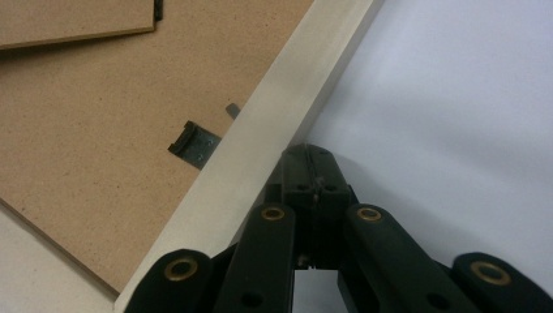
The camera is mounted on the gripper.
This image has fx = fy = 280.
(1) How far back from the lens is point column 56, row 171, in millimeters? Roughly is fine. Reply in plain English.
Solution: It's roughly 152 millimetres from the lens.
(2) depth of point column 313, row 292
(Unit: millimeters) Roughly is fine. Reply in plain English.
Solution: I'd estimate 89 millimetres.
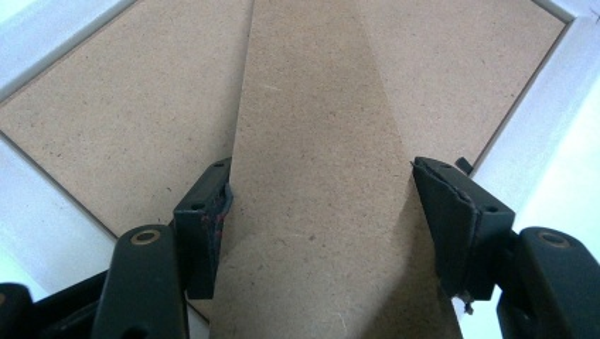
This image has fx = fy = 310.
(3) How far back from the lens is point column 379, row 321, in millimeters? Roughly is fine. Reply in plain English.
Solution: It's roughly 73 millimetres from the lens.
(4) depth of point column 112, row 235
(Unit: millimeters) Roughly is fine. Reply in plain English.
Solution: I'd estimate 122 millimetres.
